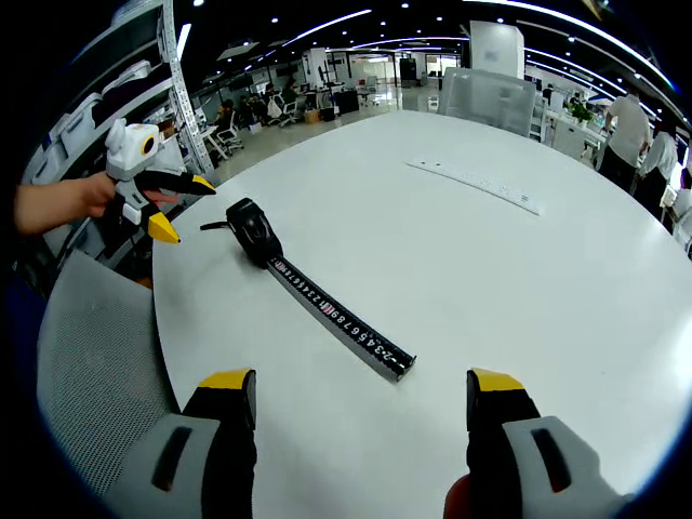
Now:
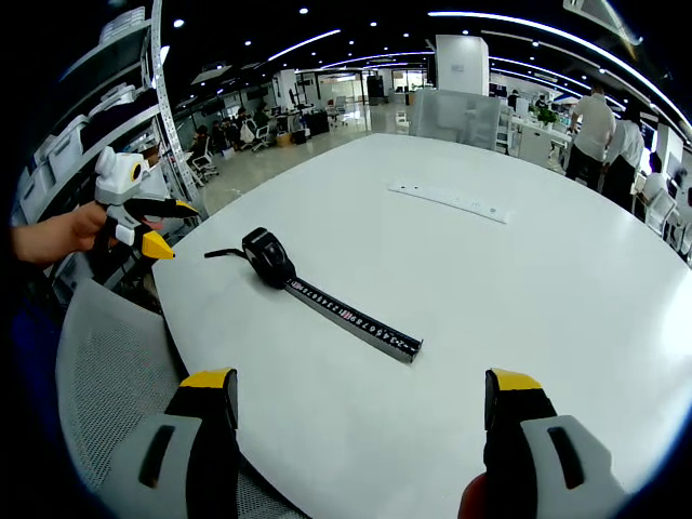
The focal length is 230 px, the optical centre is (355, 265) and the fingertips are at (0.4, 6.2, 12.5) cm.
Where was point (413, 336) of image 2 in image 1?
[404, 350]
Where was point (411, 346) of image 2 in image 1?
[400, 361]
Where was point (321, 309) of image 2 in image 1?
[301, 297]
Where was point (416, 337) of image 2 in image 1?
[407, 353]
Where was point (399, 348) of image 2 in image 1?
[384, 362]
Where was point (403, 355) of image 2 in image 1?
[388, 371]
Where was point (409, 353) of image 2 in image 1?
[396, 370]
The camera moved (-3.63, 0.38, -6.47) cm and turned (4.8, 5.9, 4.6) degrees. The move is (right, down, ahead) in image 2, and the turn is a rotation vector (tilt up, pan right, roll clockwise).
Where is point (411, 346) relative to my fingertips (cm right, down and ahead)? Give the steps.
Same point in image 1: (400, 361)
Lens distortion: small
With the camera's turn undone = (400, 361) rotated by (-4.8, -5.9, -4.6) degrees = (386, 380)
Disparity in y = 380 - 346 = 34 px
Pixels from centre = 380 - 265 = 115 px
Depth = (focal length · move down - pixels from centre · move ahead) / disparity = (230 · 0.38 - 115 · (-6.47)) / 34 = (87.4 - (-744.05)) / 34 = 831.45 / 34 = 24.5 cm
Right of the camera ≈ 6.4 cm
Down from the camera ≈ 9.2 cm
Offset = (right, down, depth) - fingertips = (6.4, 9.2, 24.5) - (0.4, 6.2, 12.5) = (6.0, 3.0, 12.0) cm
Would the fingertips close on that exact spot? no
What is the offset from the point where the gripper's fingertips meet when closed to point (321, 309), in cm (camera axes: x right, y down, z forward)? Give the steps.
Same point in image 1: (301, 297)
Lens distortion: small
With the camera's turn undone = (301, 297) rotated by (-4.8, -5.9, -4.6) degrees = (278, 324)
Disparity in x = 278 - 321 = -43 px
Pixels from centre = 278 - 355 = -77 px
Depth = (focal length · move right - pixels from centre · move ahead) / disparity = (230 · (-3.63) - (-77) · (-6.47)) / (-43) = (-834.9 - 498.19) / (-43) = -1333.09 / (-43) = 31.0 cm
Right of the camera ≈ -4.6 cm
Down from the camera ≈ 6.1 cm
Offset = (right, down, depth) - fingertips = (-4.6, 6.1, 31.0) - (0.4, 6.2, 12.5) = (-5.0, -0.1, 18.5) cm
Would the fingertips close on that exact spot? no
